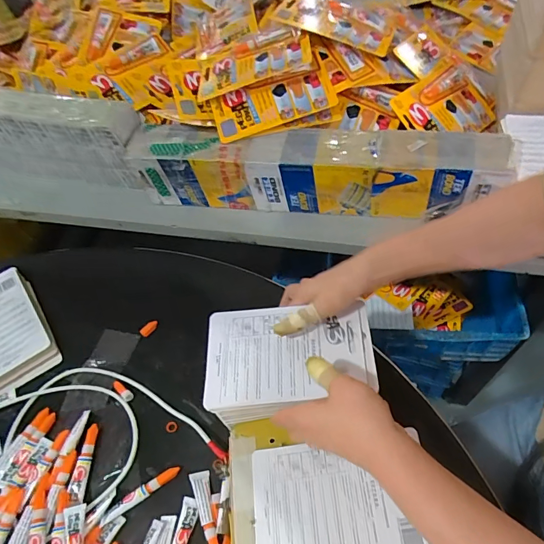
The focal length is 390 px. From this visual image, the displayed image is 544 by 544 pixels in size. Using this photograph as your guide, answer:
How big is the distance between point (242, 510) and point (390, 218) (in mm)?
409

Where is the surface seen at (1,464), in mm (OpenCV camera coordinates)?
(-299, 220, 453)

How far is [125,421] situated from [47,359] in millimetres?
149

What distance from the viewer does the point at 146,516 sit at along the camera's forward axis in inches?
15.29

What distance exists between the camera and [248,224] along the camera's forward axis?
59.6 centimetres

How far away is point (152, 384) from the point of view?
0.485 metres

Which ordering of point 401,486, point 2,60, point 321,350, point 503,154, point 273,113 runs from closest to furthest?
point 401,486 < point 321,350 < point 503,154 < point 273,113 < point 2,60

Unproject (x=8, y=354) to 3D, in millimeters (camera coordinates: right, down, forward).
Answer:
(-331, 112, 538)

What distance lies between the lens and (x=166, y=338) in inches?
20.64

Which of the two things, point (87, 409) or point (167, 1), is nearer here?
point (87, 409)

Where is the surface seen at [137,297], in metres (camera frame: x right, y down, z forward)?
(-0.185, 0.042, 0.582)

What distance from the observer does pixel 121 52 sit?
755 mm

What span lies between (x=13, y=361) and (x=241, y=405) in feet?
1.084

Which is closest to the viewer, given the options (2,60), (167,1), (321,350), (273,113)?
(321,350)

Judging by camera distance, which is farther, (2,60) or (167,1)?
(2,60)

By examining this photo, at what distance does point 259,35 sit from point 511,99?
0.366 meters

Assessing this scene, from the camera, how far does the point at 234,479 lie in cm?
36.2

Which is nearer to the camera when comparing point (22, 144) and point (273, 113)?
point (273, 113)

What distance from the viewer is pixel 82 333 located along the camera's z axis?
55.7 cm

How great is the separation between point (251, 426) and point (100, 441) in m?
0.189

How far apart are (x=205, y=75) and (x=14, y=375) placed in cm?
48.5

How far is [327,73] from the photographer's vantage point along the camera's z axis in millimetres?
572

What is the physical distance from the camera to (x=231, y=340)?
0.424m
